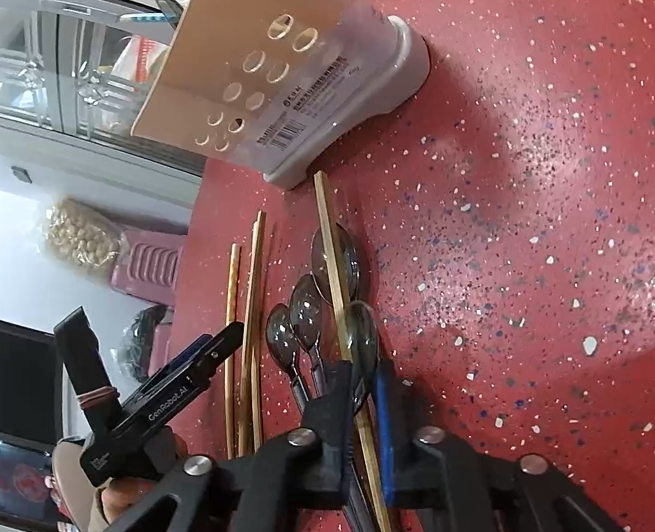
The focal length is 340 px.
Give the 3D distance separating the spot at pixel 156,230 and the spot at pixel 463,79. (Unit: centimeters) Approx. 162.9 cm
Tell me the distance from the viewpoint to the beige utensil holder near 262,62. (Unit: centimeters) Approx. 15.2 cm
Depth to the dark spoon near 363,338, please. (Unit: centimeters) Approx. 14.3 cm
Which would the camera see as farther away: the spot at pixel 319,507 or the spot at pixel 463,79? The spot at pixel 463,79
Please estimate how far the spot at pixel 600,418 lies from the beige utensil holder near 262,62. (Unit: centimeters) Approx. 20.8 cm
